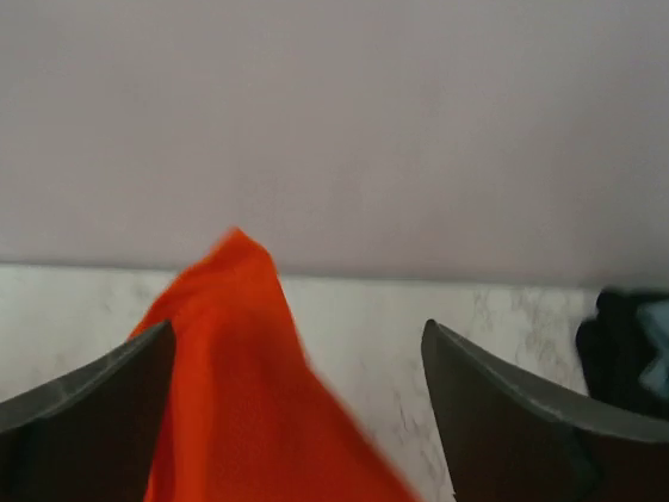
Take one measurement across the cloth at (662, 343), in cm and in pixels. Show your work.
Actual span ≈ 7.6 cm
Endpoints: (662, 302), (662, 400)
Apparent span = 400 − 302 = 98 px
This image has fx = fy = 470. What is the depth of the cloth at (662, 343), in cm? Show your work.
Depth = focal length × actual span ÷ apparent span = 470 × 7.6 ÷ 98 = 36.4 cm
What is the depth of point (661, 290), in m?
0.404
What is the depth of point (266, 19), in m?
0.248
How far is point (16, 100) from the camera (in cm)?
32.9
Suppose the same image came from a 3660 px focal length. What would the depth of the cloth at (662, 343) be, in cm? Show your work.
Depth = focal length × actual span ÷ apparent span = 3660 × 7.6 ÷ 98 = 283.8 cm
